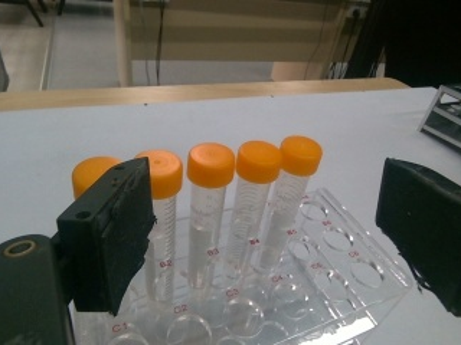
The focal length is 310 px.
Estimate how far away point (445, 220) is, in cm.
7.5
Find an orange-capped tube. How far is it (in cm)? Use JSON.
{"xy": [90, 168], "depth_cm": 9.8}
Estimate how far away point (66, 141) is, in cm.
33.3
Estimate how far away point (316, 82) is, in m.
0.65
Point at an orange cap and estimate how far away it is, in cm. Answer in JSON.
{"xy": [211, 164], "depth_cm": 13.2}
